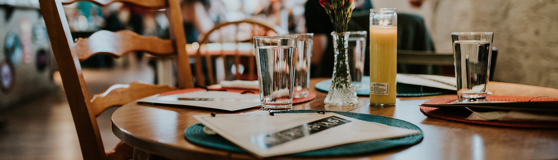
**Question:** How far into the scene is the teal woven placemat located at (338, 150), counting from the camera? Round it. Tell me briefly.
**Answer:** 60 cm, roughly.

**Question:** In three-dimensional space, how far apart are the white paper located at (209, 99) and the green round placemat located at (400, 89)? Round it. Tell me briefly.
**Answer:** Around 50 cm, point to point.

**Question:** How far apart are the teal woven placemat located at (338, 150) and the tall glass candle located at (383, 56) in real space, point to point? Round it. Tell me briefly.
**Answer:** Just about 37 cm.

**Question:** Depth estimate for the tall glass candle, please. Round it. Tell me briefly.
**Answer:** It's roughly 92 cm from the lens.

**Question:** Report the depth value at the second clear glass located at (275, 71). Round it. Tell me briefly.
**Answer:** It's 82 cm away.

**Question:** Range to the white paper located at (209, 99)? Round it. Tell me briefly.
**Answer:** It's 101 cm away.

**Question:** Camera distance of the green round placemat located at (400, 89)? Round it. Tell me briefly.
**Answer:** Its depth is about 117 cm.

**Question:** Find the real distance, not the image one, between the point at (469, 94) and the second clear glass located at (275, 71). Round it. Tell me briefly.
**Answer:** Close to 39 cm.

